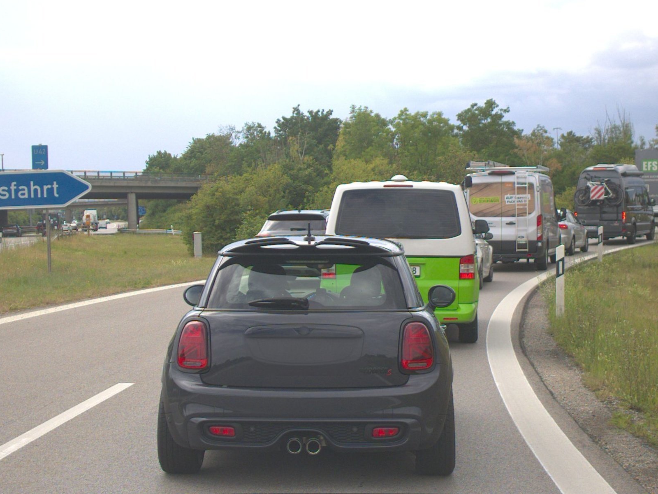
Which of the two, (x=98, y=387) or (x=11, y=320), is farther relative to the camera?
(x=11, y=320)

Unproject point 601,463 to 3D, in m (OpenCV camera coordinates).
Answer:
(1.71, 1.35, 8.86)

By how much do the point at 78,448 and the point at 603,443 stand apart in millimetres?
3666

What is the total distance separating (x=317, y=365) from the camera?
7917mm

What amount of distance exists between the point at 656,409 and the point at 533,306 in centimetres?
1162

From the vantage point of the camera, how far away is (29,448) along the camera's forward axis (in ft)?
30.9

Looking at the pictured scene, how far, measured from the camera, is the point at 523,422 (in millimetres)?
10489

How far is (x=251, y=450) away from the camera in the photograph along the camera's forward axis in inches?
310

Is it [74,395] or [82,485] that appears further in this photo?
[74,395]

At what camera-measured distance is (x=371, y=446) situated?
7.78 metres

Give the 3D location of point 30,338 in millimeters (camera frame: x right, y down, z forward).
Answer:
(-3664, 1112, 17272)

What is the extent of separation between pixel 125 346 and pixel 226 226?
52.9 meters

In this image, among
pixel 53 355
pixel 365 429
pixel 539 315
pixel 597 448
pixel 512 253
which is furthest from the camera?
pixel 512 253

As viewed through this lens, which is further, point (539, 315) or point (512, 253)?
point (512, 253)

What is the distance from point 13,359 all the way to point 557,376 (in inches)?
225

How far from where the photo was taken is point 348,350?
792cm

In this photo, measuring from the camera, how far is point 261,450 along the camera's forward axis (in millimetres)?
7855

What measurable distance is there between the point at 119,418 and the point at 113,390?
181 cm

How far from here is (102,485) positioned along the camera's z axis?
8.13 m

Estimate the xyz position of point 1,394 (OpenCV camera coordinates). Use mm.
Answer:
(-2822, 1261, 12117)

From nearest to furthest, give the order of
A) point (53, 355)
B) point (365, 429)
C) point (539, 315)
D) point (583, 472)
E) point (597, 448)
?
point (365, 429) → point (583, 472) → point (597, 448) → point (53, 355) → point (539, 315)

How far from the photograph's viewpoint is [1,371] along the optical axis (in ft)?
45.4

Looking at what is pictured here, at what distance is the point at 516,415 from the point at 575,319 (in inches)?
364
